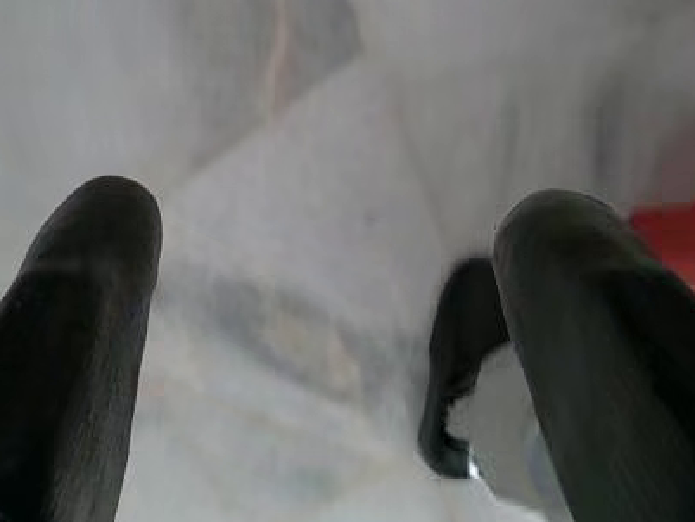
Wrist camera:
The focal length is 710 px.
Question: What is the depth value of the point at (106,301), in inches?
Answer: 2.8 inches

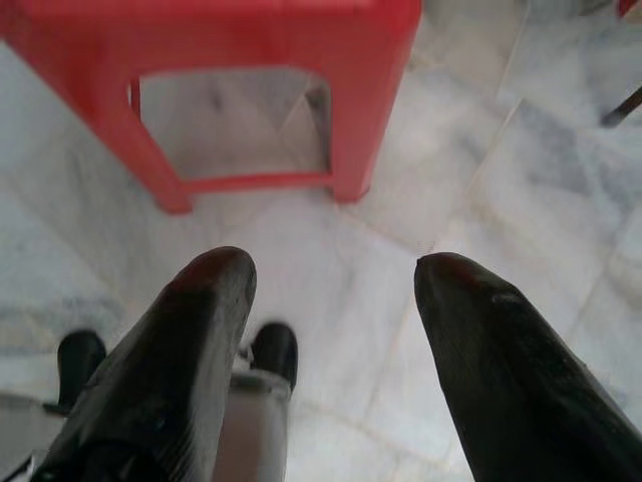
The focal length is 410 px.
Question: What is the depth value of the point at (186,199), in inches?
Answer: 22.3 inches

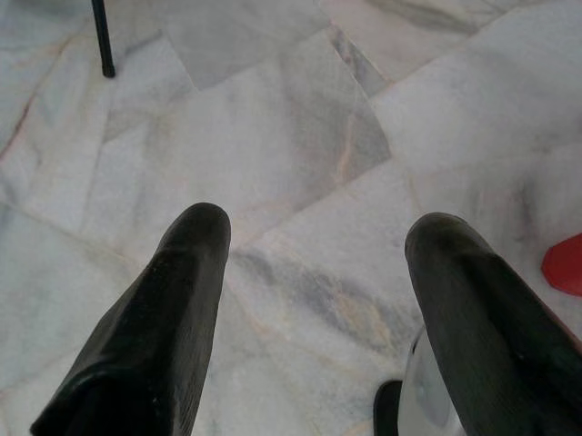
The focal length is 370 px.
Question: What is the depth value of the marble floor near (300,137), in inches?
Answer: 26.5 inches

